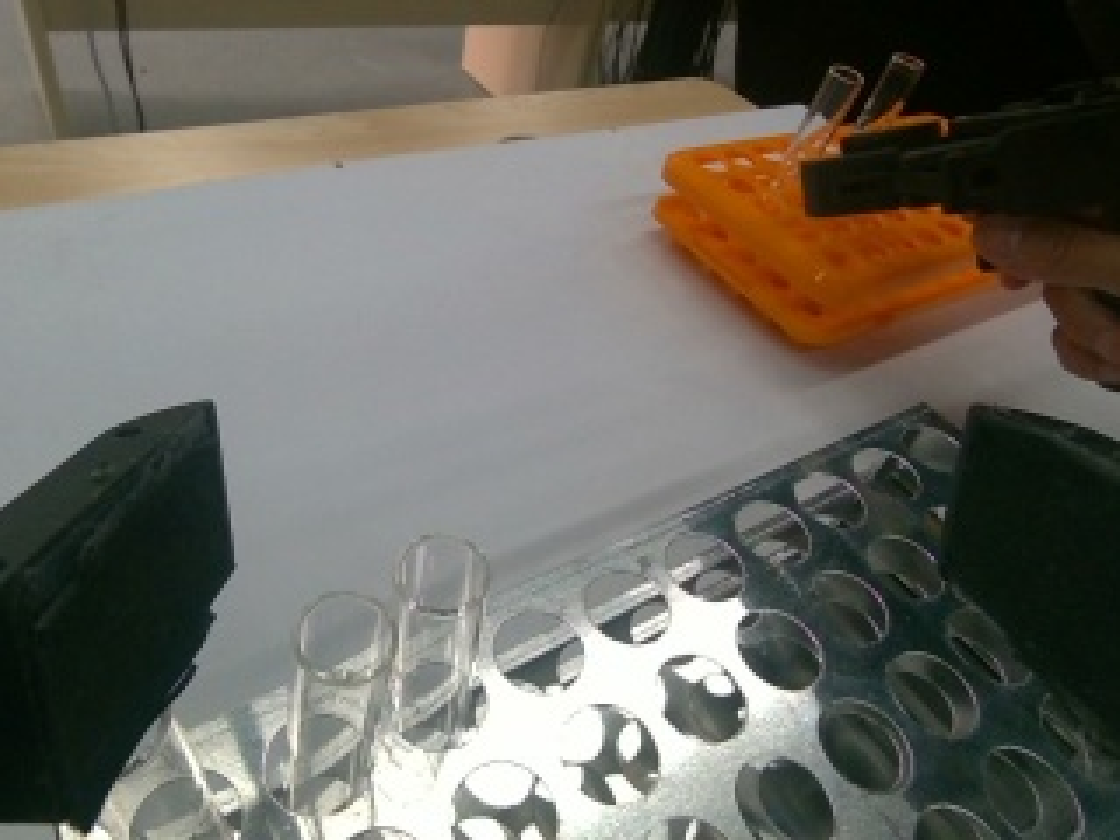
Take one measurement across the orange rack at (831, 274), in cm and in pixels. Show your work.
True size ≈ 14.5 cm
Edge pixels: (670, 184), (931, 304)
Size in the image = √((931 − 670)² + (304 − 184)²) = 287 px
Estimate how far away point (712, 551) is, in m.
0.26
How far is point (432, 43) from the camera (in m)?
2.42
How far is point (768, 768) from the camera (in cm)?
20.7
